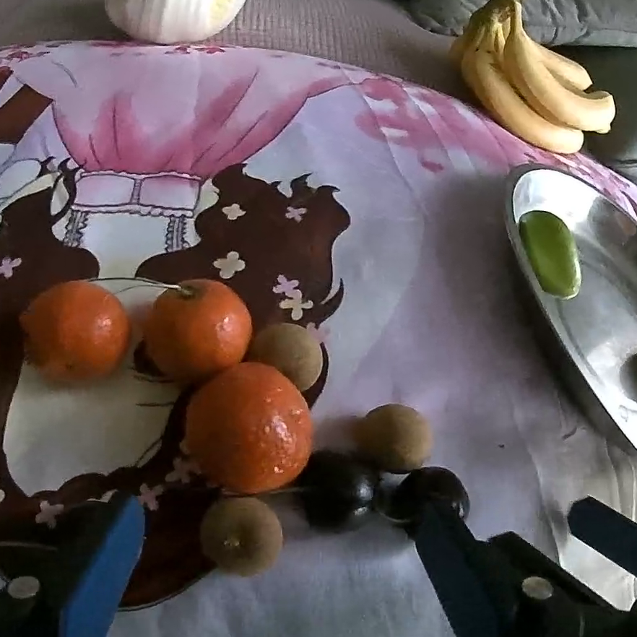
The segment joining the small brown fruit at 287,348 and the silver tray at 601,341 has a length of 214 millimetres.
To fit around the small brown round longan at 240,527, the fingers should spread 26 millimetres.
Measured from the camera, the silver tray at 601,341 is 225 millimetres away.
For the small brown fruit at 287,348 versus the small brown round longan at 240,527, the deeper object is the small brown fruit.
